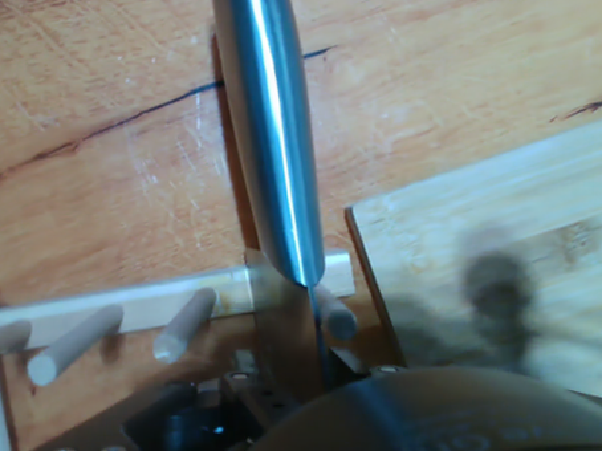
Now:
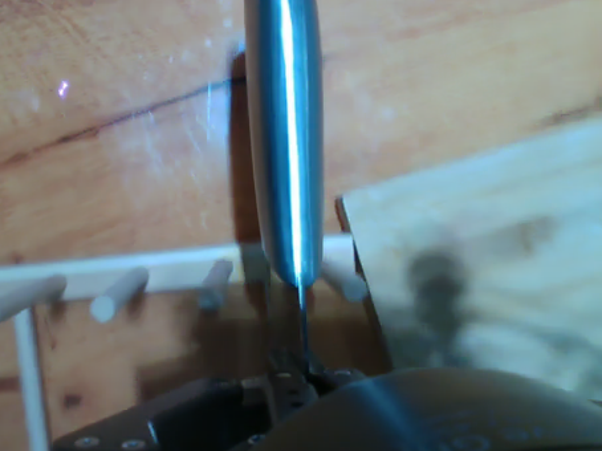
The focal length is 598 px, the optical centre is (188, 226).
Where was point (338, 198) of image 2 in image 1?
[348, 208]
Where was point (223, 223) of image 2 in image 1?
[220, 243]
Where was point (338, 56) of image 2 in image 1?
[340, 46]
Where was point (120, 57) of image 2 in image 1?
[98, 63]
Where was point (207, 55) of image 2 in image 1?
[193, 54]
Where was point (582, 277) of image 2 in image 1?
out of view
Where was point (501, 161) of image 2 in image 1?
[536, 156]
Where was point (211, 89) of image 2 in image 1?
[200, 92]
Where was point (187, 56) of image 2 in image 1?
[172, 57]
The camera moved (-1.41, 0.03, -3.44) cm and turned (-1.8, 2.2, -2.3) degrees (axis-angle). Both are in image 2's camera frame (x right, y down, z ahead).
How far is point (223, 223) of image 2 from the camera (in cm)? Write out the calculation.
Same point in image 1: (220, 243)
Lens distortion: small
Without the rotation = (220, 243) rotated by (1.8, -2.2, 2.3) degrees = (197, 225)
Shift in x = 197 − 223 = -26 px
Pixels from centre = 197 − 188 = 9 px
Depth = (focal length × move right − pixels from centre × move ahead) ÷ shift = (598 × (-1.41) − 9 × (-3.44)) ÷ (-26) = (-843.18 − (-30.96)) ÷ (-26) = -812.22 ÷ (-26) = 31.2 cm
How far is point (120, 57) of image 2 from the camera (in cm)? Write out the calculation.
Same point in image 1: (98, 63)
Lens distortion: small
Without the rotation = (98, 63) rotated by (1.8, -2.2, 2.3) degrees = (81, 38)
Shift in x = 81 − 120 = -39 px
Pixels from centre = 81 − 188 = -107 px
Depth = (focal length × move right − pixels from centre × move ahead) ÷ shift = (598 × (-1.41) − (-107) × (-3.44)) ÷ (-39) = (-843.18 − 368.08) ÷ (-39) = -1211.26 ÷ (-39) = 31.1 cm
